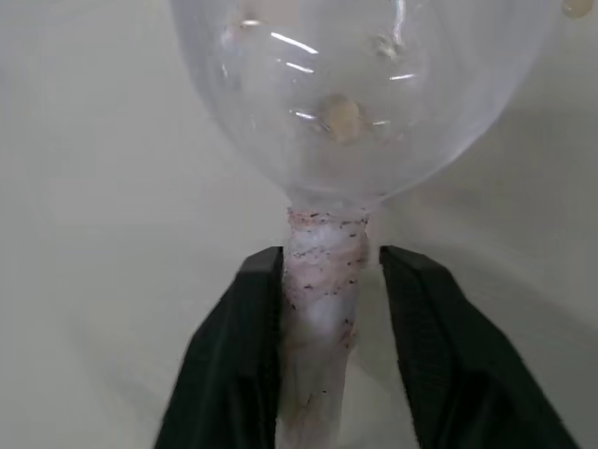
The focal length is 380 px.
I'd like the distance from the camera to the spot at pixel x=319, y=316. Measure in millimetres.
Somewhere near 80 mm.

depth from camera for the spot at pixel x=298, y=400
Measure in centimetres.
The camera is 8.0 cm from the spot at pixel x=298, y=400.

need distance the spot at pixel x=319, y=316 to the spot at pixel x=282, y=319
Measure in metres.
It comes to 0.008 m.

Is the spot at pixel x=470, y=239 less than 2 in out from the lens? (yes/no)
No.

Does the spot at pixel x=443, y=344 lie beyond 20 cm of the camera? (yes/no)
No.

